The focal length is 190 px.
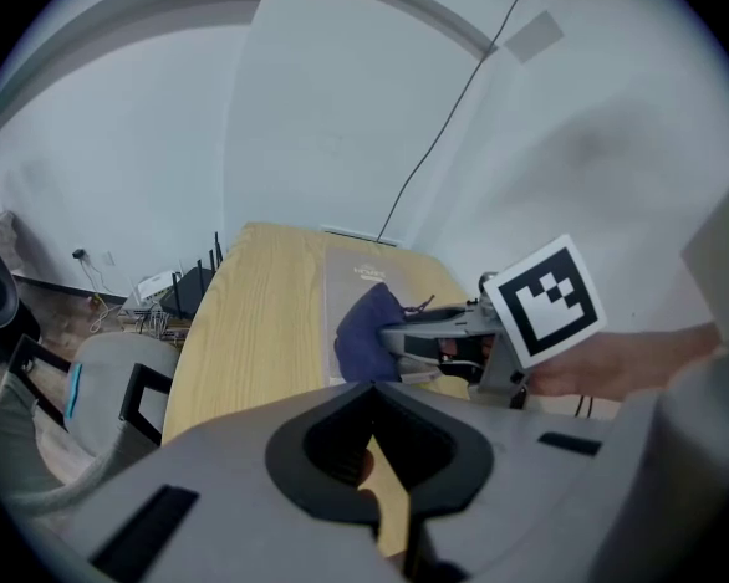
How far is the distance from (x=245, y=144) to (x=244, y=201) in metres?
0.179

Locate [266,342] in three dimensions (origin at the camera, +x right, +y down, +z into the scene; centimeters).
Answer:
(-12.8, 6.7, 22.8)

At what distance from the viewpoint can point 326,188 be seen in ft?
1.802

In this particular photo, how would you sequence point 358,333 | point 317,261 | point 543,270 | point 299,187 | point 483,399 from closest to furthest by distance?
point 543,270, point 483,399, point 358,333, point 317,261, point 299,187

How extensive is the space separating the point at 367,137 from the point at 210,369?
643 mm

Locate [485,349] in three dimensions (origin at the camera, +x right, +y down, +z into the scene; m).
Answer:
(0.096, 0.047, 0.130)

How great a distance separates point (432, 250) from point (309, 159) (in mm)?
543

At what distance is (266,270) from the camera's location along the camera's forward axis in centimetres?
32.2

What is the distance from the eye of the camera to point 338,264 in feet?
1.148

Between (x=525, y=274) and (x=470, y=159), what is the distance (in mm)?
628

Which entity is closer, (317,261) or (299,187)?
(317,261)

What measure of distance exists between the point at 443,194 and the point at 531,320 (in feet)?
2.008

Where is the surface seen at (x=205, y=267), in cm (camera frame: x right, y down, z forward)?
(-71.0, -10.4, 69.9)

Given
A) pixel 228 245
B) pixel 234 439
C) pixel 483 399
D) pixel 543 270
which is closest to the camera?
pixel 234 439

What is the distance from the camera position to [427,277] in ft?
1.662

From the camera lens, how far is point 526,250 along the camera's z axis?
370 millimetres

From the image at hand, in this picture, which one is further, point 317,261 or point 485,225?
point 485,225

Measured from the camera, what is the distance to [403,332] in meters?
0.173

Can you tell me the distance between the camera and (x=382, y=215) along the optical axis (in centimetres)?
64.9

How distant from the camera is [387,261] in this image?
0.437 metres

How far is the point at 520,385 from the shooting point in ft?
0.326

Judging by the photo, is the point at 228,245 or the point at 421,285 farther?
the point at 228,245

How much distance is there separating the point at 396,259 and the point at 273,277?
0.336 m
